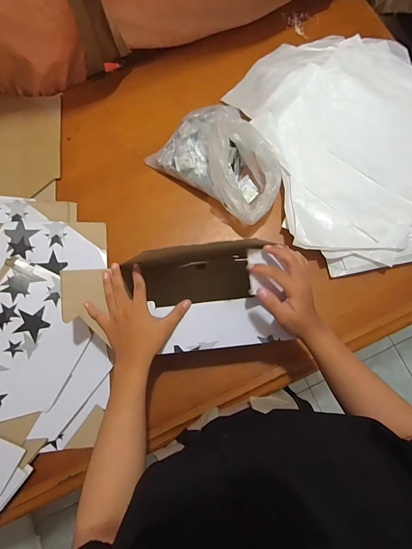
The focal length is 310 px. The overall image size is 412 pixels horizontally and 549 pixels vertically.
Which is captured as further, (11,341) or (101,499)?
(11,341)

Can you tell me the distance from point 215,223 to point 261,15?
514 mm

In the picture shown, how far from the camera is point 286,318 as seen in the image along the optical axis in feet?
1.375

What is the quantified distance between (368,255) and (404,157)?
212 millimetres

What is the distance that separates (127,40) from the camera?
2.098ft

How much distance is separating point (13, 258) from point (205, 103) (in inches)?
20.55

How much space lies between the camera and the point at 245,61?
2.386 feet

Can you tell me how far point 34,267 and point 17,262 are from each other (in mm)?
29

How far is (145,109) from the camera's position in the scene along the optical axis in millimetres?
705

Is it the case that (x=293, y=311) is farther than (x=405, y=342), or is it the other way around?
(x=405, y=342)

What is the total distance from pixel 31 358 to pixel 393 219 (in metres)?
0.708

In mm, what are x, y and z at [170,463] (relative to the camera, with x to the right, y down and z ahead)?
(-52, 276, 452)

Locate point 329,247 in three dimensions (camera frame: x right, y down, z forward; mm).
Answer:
(224, -49, 559)

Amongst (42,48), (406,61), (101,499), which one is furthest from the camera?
(406,61)

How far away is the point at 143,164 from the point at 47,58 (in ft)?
0.907

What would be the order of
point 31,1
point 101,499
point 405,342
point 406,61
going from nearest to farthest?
1. point 101,499
2. point 31,1
3. point 406,61
4. point 405,342

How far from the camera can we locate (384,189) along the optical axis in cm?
59.8

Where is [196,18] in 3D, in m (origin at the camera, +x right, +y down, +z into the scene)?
(-0.022, -0.563, 0.679)

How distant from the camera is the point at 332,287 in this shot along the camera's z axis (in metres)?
0.597

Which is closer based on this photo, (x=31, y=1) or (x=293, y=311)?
(x=293, y=311)

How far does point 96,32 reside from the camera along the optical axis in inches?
23.45

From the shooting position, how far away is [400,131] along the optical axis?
0.612 m

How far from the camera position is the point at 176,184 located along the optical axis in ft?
2.160
